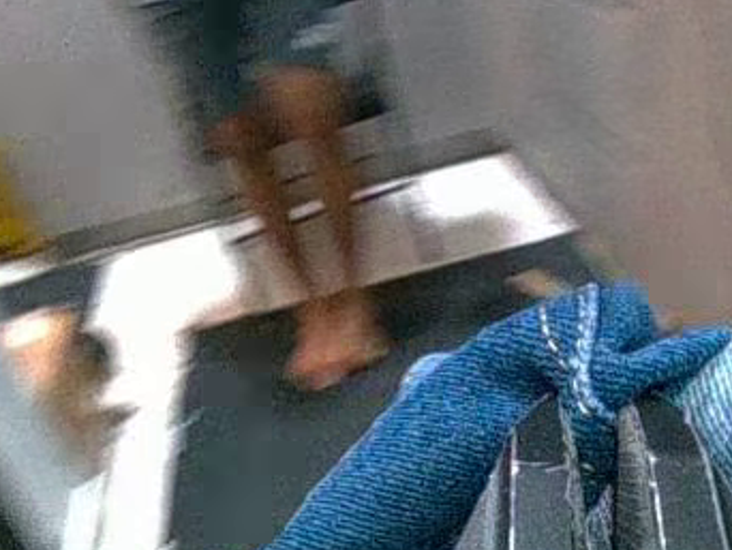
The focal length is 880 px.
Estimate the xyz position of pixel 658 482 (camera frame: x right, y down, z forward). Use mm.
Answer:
(27, 20, 78)

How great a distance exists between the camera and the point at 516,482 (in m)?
0.082

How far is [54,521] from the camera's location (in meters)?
1.155

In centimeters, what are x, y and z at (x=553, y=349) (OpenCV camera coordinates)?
(2.2, 0.9, 10.2)

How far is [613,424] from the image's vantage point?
9.4cm

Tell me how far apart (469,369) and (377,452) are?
0.050ft

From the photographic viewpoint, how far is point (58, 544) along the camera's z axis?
3.750ft

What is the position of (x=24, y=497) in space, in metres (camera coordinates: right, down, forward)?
(-0.403, 0.267, 1.095)

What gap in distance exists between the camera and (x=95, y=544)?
1248mm

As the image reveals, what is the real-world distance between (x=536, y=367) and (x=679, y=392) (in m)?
0.017

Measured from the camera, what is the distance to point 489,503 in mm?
82

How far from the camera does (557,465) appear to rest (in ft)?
0.276

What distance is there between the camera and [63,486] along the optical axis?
1.216m

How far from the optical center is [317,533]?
0.347 ft
